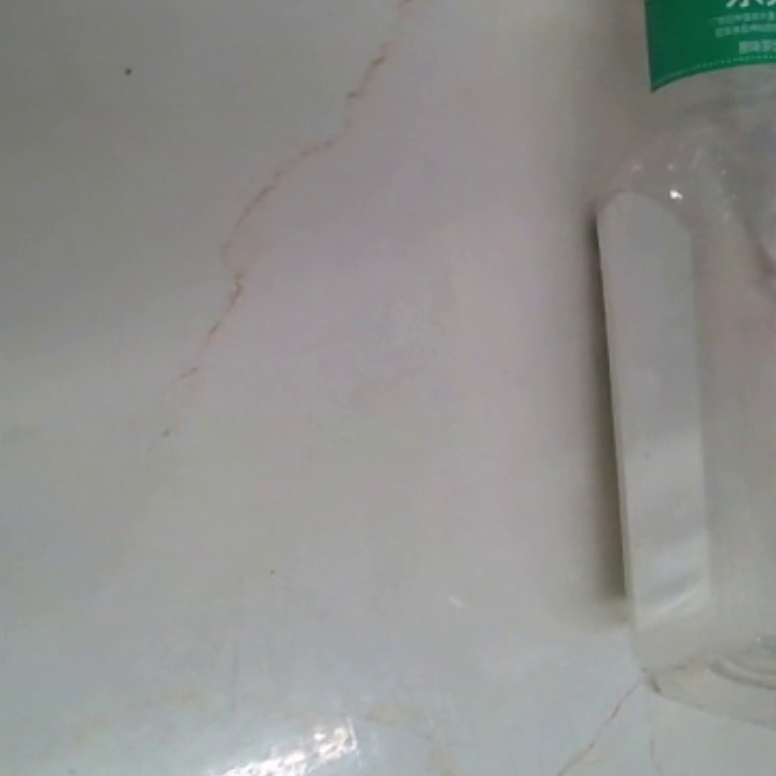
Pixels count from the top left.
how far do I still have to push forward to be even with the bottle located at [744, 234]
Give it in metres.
roughly 0.105 metres

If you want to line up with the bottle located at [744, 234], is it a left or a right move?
right

